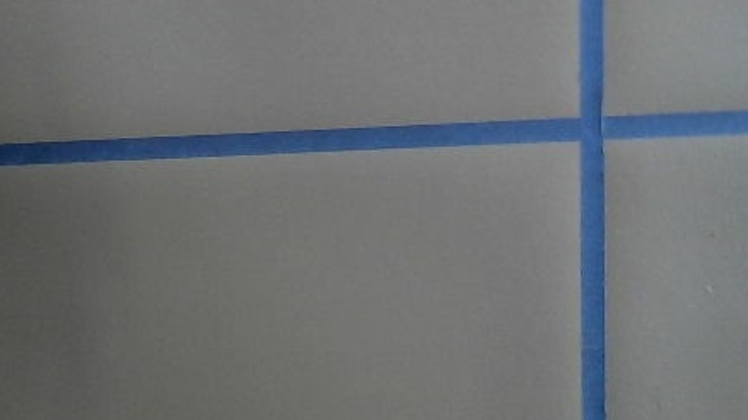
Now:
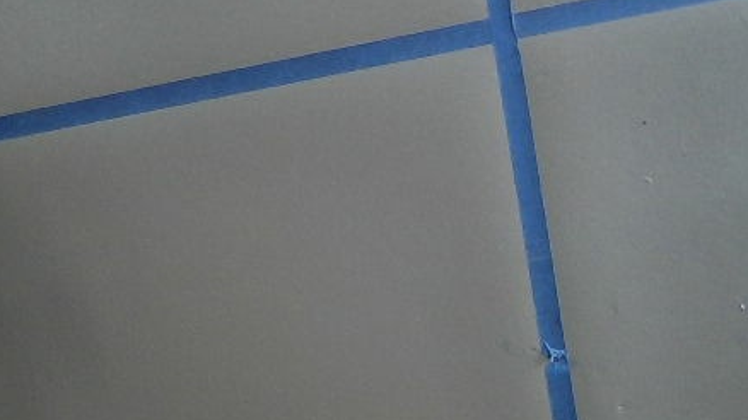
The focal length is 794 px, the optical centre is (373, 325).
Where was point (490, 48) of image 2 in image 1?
[577, 145]
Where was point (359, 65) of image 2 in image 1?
[451, 142]
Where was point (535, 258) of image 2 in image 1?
[589, 346]
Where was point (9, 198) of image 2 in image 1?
[107, 215]
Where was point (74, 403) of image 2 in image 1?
[135, 414]
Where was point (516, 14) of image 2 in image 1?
[605, 117]
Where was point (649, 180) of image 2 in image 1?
[709, 290]
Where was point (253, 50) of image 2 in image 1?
[355, 113]
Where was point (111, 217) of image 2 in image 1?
[198, 247]
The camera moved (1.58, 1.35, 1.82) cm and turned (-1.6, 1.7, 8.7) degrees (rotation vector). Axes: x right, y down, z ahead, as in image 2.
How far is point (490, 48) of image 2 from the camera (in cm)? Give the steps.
In image 1: (577, 145)
Lens distortion: small
With the camera's turn undone = (577, 145) rotated by (1.6, -1.7, -8.7) degrees = (522, 96)
Parallax in y = 96 - 48 = 48 px
Pixels from centre = 96 - 325 = -229 px
Depth = (focal length * move down - pixels from centre * move ahead) / parallax = (794 * 1.35 - (-229) * 1.82) / 48 = (1071.9 - (-416.78)) / 48 = 1488.68 / 48 = 31.0 cm
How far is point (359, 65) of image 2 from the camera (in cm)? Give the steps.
In image 1: (451, 142)
Lens distortion: small
With the camera's turn undone = (451, 142) rotated by (1.6, -1.7, -8.7) degrees = (397, 111)
Parallax in y = 111 - 65 = 46 px
Pixels from centre = 111 - 325 = -214 px
Depth = (focal length * move down - pixels from centre * move ahead) / parallax = (794 * 1.35 - (-214) * 1.82) / 46 = (1071.9 - (-389.48)) / 46 = 1461.38 / 46 = 31.8 cm
